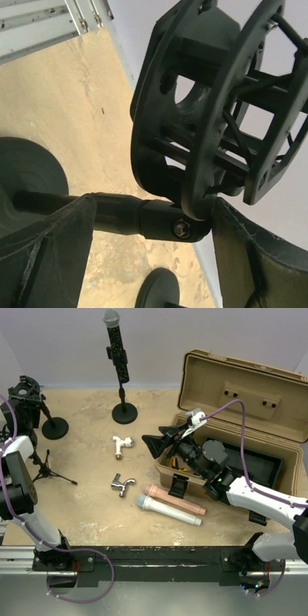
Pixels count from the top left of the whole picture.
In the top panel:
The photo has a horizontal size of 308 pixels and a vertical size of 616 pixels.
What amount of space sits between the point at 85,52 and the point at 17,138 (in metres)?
0.14

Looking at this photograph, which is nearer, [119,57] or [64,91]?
[64,91]

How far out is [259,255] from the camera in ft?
0.24

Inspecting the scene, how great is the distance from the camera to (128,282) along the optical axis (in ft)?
1.24

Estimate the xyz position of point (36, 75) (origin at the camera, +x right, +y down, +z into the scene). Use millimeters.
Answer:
(-114, -77, 275)

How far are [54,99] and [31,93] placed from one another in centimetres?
2.6

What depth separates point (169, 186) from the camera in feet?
0.37

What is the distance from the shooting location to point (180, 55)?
0.10 metres

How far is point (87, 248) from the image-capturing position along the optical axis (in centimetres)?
13.3

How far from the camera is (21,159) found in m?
0.24

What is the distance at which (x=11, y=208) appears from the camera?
232 millimetres

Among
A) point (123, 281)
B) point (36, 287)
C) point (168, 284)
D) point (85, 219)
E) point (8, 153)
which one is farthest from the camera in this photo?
point (168, 284)

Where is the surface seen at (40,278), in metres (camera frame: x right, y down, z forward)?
(-0.034, 0.037, 0.083)

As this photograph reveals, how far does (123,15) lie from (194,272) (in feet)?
1.56

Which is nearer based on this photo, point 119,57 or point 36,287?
point 36,287

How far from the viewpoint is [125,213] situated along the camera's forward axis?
0.16 m

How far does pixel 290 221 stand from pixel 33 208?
1.302 feet
